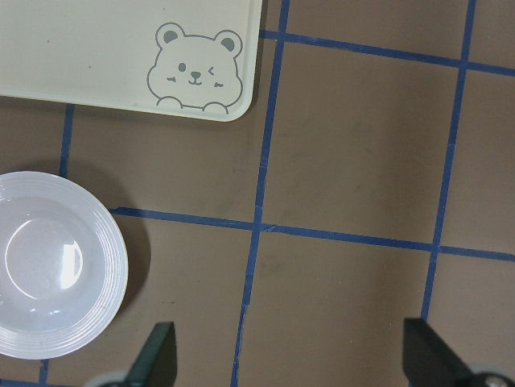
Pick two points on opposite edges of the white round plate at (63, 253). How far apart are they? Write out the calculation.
Physical size ≈ 21.4 cm
Opposite edges: (63, 178), (63, 354)
Apparent size = 354 - 178 = 176 px
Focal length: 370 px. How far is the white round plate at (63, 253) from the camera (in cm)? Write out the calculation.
Depth = focal length × physical size / apparent size = 370 × 21.4 / 176 = 45.0 cm
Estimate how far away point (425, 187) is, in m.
0.488
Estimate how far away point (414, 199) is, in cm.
48.9
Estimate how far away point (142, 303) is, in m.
0.480
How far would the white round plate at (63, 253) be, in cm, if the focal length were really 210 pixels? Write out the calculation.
Depth = focal length × physical size / apparent size = 210 × 21.4 / 176 = 25.5 cm
